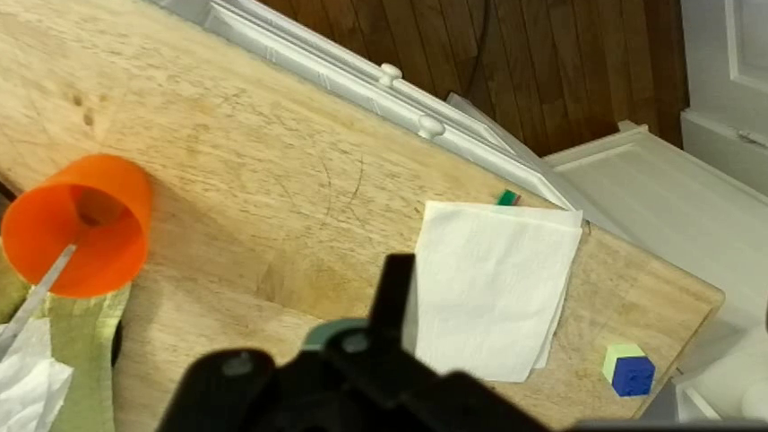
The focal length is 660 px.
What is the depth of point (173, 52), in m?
0.440
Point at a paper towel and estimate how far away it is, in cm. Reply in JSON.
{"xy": [491, 291], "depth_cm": 57.9}
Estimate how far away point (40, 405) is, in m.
0.428
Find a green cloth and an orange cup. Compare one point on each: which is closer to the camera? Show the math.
Green cloth: at (89, 394), depth ≈ 46.6 cm
Orange cup: at (110, 251), depth ≈ 41.2 cm
Comparison: 41.2 < 46.6
Closer to the camera: orange cup
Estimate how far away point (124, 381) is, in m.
0.517
